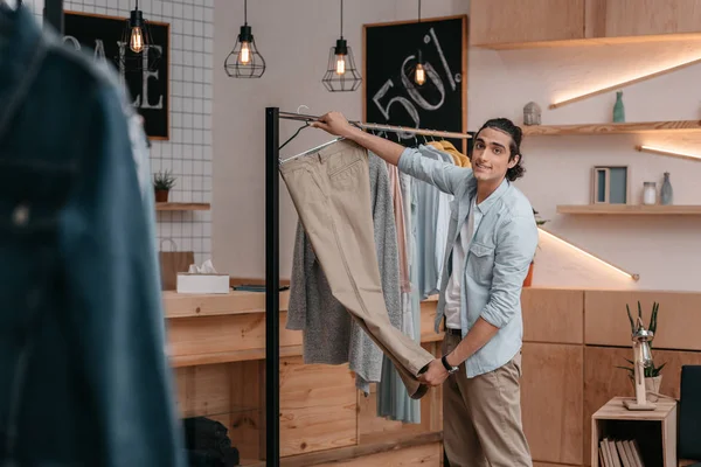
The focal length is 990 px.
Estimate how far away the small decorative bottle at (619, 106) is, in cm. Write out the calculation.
Opposite edges: (618, 91), (618, 123)
Actual size: about 19.6 cm
Size in pixels = 123 - 91 = 32 px
Depth = focal length * actual size / size in pixels = 990 * 19.6 / 32 = 606.4 cm
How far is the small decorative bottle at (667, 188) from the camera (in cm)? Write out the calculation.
Opposite edges: (666, 171), (666, 205)
Actual size: about 20.0 cm
Size in pixels = 205 - 171 = 34 px
Depth = focal length * actual size / size in pixels = 990 * 20.0 / 34 = 582.4 cm
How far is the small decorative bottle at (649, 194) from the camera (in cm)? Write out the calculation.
Opposite edges: (649, 181), (649, 205)
Actual size: about 14.1 cm
Size in pixels = 205 - 181 = 24 px
Depth = focal length * actual size / size in pixels = 990 * 14.1 / 24 = 581.6 cm
